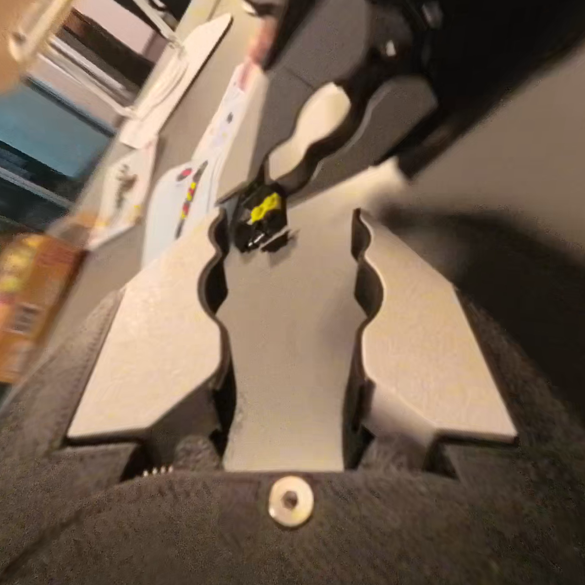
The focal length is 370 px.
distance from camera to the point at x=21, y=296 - 406 mm.
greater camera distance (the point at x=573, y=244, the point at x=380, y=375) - The point at x=573, y=244.
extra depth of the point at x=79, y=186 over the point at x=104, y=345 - 3891 mm.
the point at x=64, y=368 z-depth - 75 mm.
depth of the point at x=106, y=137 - 3895 mm.
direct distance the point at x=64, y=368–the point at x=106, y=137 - 4654 mm.
